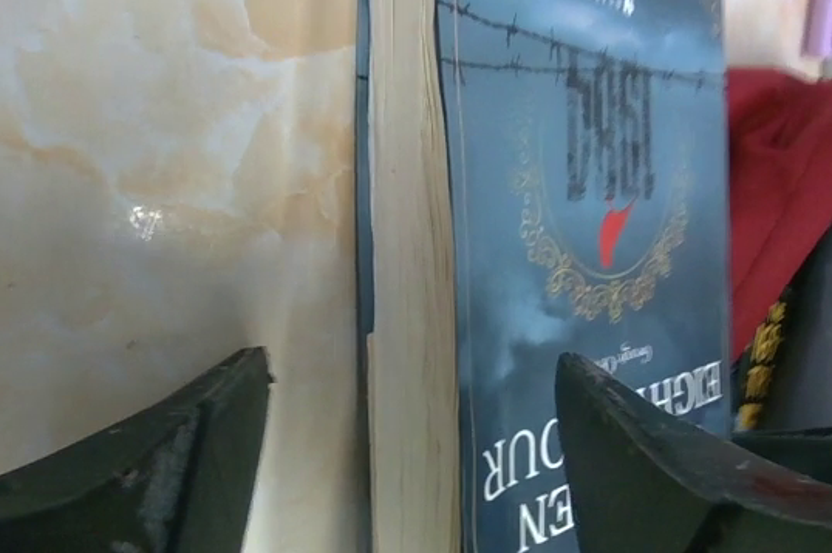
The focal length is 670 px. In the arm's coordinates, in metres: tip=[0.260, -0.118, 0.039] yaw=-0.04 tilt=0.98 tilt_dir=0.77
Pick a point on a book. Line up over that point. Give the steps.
Book: pixel (543, 198)
Spot straight below the gripper: (329, 345)
Error right in the picture ≈ 0.050 m
Error up in the picture ≈ 0.036 m
Picture right, in the arm's axes = (cos(yaw), sin(yaw)) = (cos(-0.04), sin(-0.04)) = (0.999, -0.040)
Picture up, in the arm's axes = (-sin(yaw), cos(yaw)) = (0.040, 0.999)
Move = error right * picture right + error up * picture up = 0.050 * (0.999, -0.040) + 0.036 * (0.040, 0.999) = (0.051, 0.034) m
Target = tip + move = (0.260, -0.118) + (0.051, 0.034) = (0.311, -0.084) m
Length of the move = sqrt(0.051^2 + 0.034^2) = 0.061 m
Lined up before the move (within 0.02 m)? 0.061 >= 0.02, so no
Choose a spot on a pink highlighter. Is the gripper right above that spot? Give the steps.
Pink highlighter: pixel (831, 20)
Spot straight below the gripper: (329, 345)
Error right in the picture ≈ 0.343 m
Error up in the picture ≈ 0.116 m
Picture right, in the arm's axes = (cos(yaw), sin(yaw)) = (cos(-0.04), sin(-0.04)) = (0.999, -0.040)
Picture up, in the arm's axes = (-sin(yaw), cos(yaw)) = (0.040, 0.999)
Move = error right * picture right + error up * picture up = 0.343 * (0.999, -0.040) + 0.116 * (0.040, 0.999) = (0.347, 0.102) m
Target = tip + move = (0.260, -0.118) + (0.347, 0.102) = (0.607, -0.016) m
Length of the move = sqrt(0.347^2 + 0.102^2) = 0.362 m
Lined up (within 0.02 m)? 0.362 >= 0.02, so no
